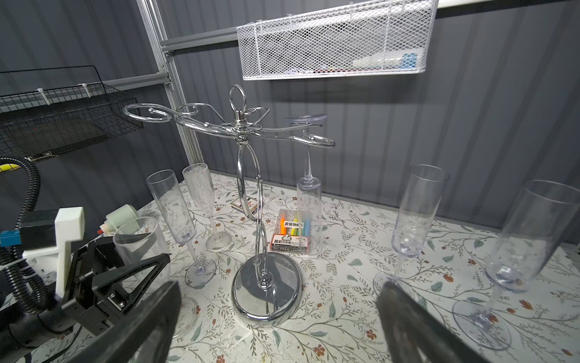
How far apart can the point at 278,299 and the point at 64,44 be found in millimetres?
805

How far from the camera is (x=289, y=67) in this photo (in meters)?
0.460

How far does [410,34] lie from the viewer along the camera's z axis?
34.5 cm

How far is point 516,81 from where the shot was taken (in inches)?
15.16

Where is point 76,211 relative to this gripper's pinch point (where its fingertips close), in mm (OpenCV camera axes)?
(-237, -12, 144)

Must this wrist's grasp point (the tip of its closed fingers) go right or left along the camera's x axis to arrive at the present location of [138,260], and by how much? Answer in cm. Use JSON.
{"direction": "left", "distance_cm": 19.1}

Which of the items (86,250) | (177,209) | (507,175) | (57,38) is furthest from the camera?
(57,38)

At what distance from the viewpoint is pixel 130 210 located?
57.9 centimetres

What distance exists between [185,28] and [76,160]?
20.18 inches

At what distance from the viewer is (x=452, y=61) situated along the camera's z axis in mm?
413

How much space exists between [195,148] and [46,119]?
46.8 centimetres

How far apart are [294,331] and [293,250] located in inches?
6.40

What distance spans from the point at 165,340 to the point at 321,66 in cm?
47.5

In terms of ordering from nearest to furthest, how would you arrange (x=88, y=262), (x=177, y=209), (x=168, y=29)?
(x=88, y=262), (x=177, y=209), (x=168, y=29)

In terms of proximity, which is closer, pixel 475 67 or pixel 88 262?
pixel 88 262

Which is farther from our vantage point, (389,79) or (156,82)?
(156,82)

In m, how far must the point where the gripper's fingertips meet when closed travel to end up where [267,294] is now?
0.346

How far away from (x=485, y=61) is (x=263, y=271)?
579 mm

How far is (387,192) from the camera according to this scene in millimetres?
609

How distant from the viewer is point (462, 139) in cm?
46.5

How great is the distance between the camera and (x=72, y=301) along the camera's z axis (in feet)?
0.737

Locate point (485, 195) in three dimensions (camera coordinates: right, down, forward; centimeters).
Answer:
(50.5, 4.2, 49.5)

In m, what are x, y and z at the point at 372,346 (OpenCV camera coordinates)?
(0.150, 0.256, 0.328)

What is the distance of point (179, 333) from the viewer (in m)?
0.374

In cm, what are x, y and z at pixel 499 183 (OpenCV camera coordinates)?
(51.2, 1.5, 47.1)

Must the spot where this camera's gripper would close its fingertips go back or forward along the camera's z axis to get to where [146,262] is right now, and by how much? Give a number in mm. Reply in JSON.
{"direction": "forward", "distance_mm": 178}

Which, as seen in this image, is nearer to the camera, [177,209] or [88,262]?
[88,262]
